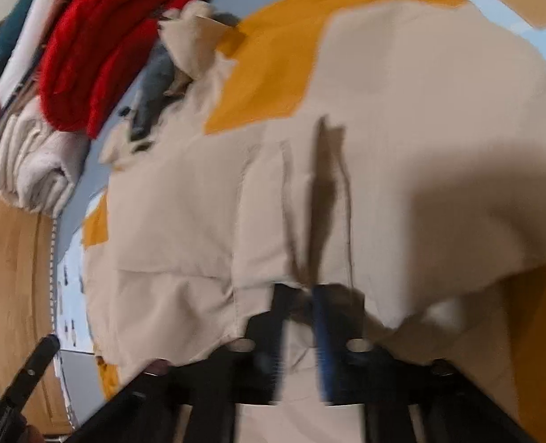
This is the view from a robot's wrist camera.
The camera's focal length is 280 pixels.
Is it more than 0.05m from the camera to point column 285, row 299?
Yes.
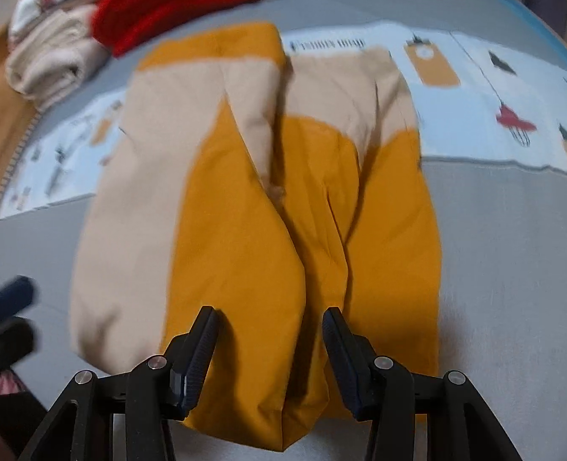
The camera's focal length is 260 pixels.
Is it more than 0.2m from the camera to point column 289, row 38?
Yes.
